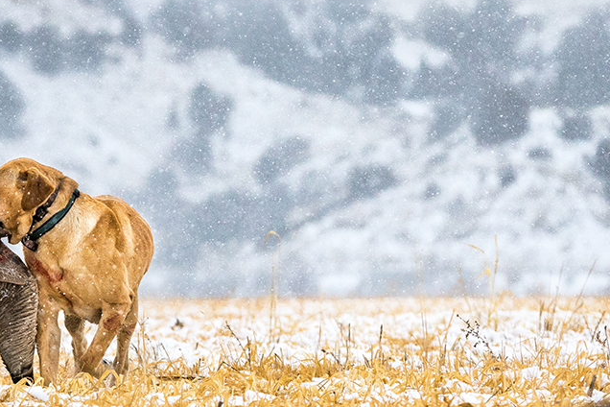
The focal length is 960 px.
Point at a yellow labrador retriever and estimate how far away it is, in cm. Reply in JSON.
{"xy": [69, 257], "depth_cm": 292.3}
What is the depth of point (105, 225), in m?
3.013
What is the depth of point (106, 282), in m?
2.974
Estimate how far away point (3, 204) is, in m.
2.828
